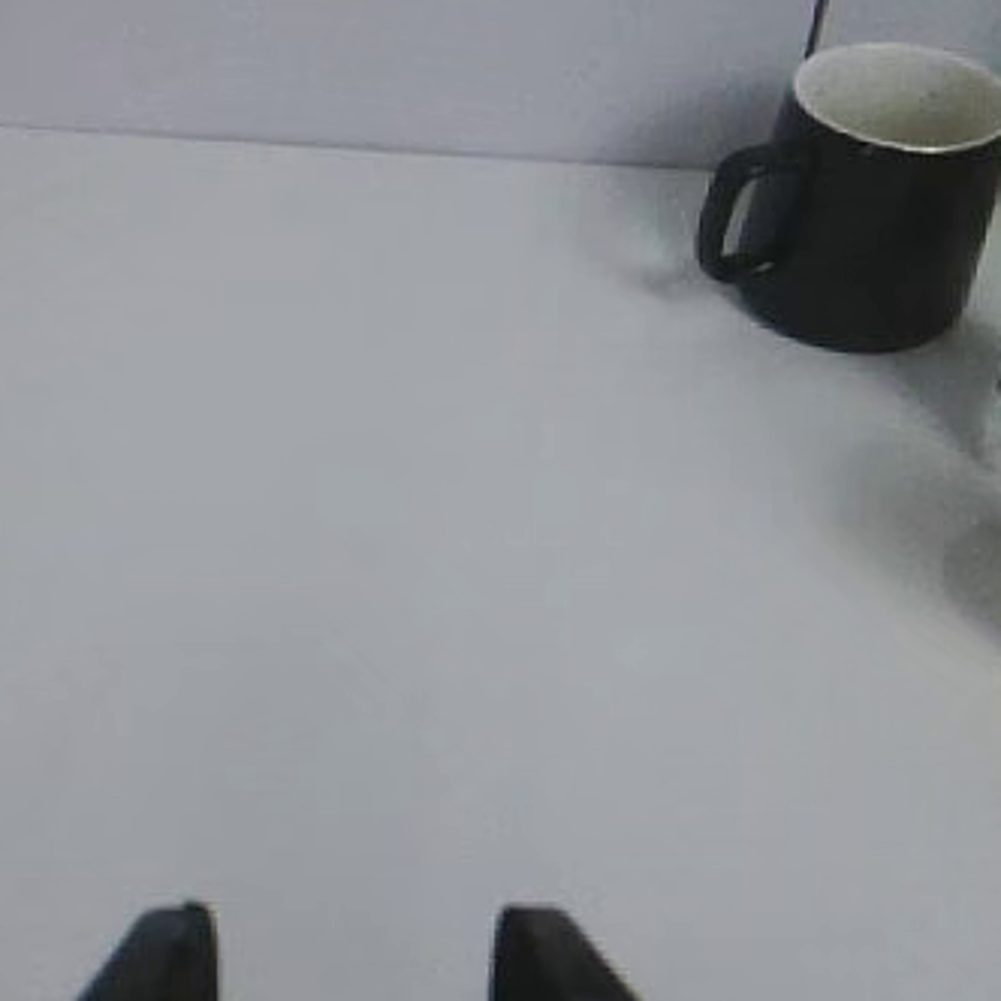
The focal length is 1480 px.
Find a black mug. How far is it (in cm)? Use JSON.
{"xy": [881, 164], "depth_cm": 52.9}
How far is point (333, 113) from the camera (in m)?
0.67
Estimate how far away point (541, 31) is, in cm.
64.0
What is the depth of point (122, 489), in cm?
51.7
